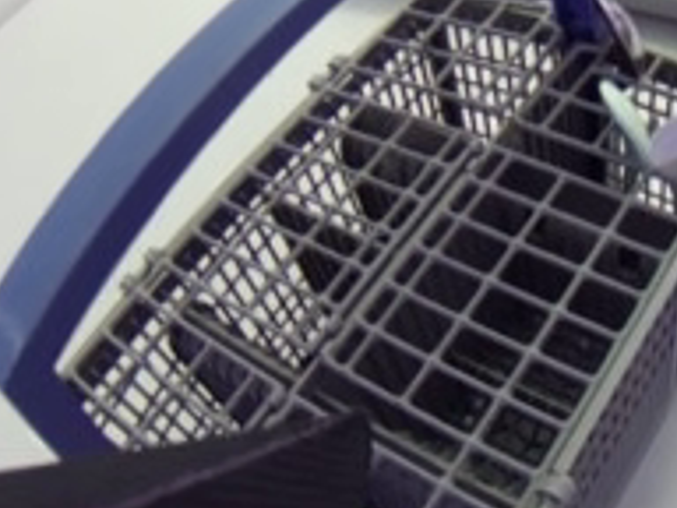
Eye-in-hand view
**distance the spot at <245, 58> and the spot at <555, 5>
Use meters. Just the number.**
0.150

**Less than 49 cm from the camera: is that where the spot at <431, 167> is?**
Yes

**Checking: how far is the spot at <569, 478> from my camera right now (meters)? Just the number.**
0.179

